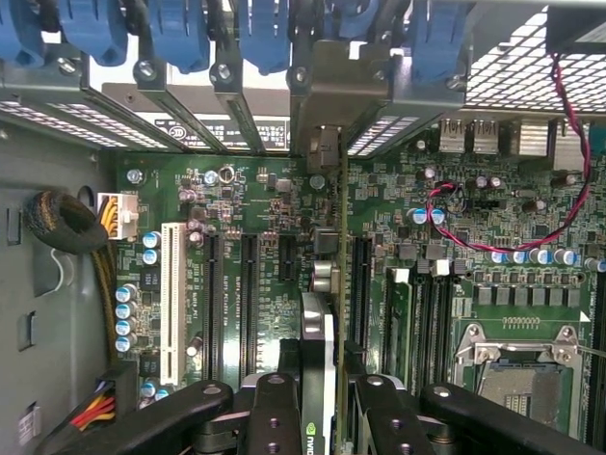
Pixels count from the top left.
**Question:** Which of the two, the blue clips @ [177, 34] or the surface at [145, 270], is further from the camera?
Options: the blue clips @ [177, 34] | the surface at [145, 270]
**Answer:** the surface at [145, 270]

